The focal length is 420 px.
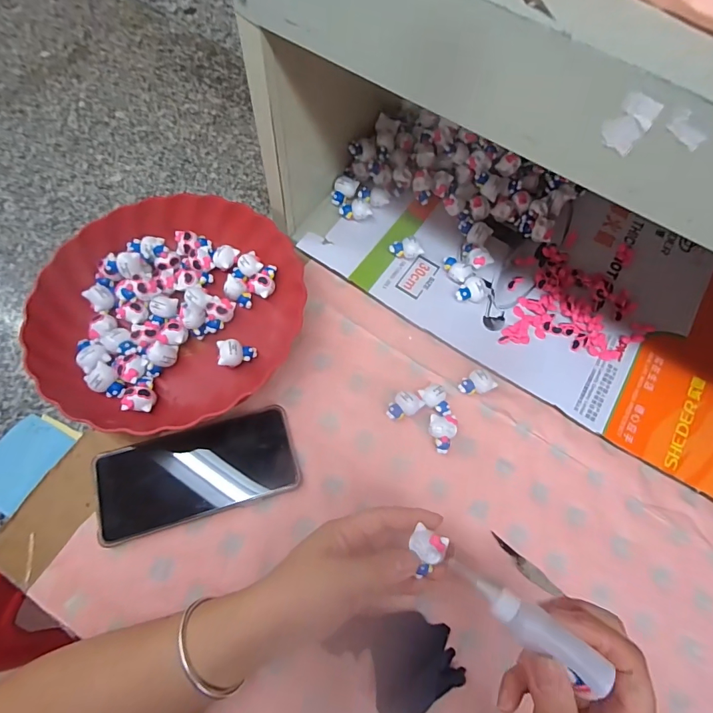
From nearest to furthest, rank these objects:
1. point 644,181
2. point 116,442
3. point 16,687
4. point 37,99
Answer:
1. point 644,181
2. point 16,687
3. point 116,442
4. point 37,99

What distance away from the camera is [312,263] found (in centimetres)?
46.4

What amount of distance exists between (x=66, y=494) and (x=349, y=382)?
26.0 cm

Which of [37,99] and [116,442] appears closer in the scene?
[116,442]

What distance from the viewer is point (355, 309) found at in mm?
444

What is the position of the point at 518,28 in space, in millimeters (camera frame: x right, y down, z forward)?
(73, -148, 191)

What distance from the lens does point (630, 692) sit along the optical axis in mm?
207

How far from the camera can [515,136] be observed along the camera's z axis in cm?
22.9

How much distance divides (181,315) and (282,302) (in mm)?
96

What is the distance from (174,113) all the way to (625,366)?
60.3 centimetres

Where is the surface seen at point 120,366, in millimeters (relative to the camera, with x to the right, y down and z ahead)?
(-214, 10, 388)

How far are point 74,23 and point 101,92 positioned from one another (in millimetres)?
136

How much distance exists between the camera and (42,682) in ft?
0.909

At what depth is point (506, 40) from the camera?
19.7cm

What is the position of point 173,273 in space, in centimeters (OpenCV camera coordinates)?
(-18.5, -8.3, 43.3)

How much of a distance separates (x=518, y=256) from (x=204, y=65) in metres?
0.482

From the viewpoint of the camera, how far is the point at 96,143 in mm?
514

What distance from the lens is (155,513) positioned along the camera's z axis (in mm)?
356

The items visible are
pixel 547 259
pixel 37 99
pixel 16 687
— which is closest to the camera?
pixel 16 687

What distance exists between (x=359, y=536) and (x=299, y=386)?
6.41 inches

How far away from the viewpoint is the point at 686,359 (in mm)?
431

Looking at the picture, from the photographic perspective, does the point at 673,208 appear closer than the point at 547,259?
Yes

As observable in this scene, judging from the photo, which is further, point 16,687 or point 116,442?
point 116,442
